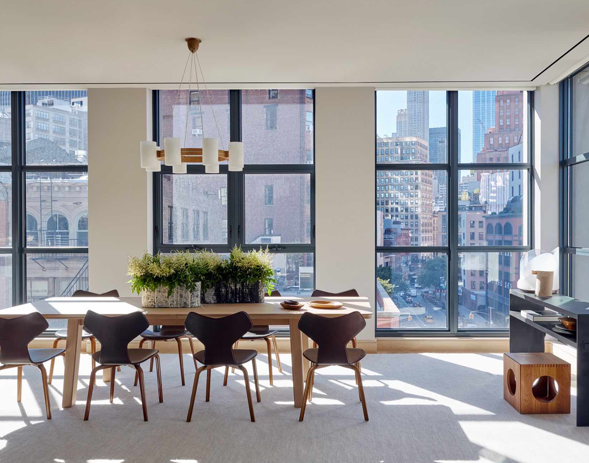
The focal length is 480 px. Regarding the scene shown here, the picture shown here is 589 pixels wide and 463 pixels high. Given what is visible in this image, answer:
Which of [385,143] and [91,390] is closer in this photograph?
[91,390]

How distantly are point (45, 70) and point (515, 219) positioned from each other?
18.5 feet

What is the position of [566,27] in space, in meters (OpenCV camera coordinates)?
(2.24, -1.68, 4.00)

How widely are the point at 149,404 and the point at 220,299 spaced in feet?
3.46

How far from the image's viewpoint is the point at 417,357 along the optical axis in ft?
18.3

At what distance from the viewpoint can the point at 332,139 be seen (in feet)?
18.9

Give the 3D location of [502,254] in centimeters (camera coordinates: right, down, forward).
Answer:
(255, 28, 604)

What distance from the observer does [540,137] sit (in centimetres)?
575

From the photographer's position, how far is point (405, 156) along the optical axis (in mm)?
5995

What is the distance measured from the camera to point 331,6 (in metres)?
3.51

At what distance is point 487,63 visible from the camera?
191 inches

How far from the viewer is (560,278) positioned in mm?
5616

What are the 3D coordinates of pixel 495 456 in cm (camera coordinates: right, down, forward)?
(129, 145, 320)

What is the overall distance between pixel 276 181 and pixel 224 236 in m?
0.94

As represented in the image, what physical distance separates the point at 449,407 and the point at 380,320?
199 cm

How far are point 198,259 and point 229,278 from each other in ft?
1.06

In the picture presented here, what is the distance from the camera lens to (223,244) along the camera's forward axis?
5.92m

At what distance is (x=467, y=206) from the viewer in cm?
604

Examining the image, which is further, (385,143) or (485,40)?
(385,143)

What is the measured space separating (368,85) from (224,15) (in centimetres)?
246

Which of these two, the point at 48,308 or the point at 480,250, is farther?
the point at 480,250

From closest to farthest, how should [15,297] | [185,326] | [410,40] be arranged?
[185,326] < [410,40] < [15,297]

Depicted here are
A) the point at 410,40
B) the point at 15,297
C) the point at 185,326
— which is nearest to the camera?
the point at 185,326
